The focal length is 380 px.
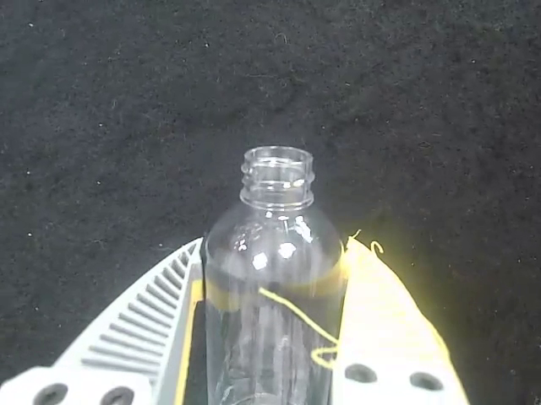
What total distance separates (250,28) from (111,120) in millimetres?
84

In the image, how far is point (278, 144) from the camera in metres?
0.19

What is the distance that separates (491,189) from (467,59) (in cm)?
6.8

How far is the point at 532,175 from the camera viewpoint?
7.66 inches

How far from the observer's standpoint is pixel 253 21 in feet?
0.65

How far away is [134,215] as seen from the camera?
0.19 meters

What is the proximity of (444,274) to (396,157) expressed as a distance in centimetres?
6.2

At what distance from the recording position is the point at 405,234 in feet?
0.62

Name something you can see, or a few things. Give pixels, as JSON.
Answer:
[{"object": "open-necked clear bottle", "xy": [274, 253]}]

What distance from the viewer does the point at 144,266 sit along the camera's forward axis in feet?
0.61

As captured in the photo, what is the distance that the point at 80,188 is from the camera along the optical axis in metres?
0.19

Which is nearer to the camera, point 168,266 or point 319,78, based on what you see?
point 168,266

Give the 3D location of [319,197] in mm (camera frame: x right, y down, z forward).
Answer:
(29, 0, 190)

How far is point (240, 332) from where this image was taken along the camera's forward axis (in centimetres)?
11.3

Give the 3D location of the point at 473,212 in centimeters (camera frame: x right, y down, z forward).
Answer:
(10.6, 0.7, 19.2)

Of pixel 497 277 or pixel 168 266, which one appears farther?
pixel 497 277

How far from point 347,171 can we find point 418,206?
0.04 metres
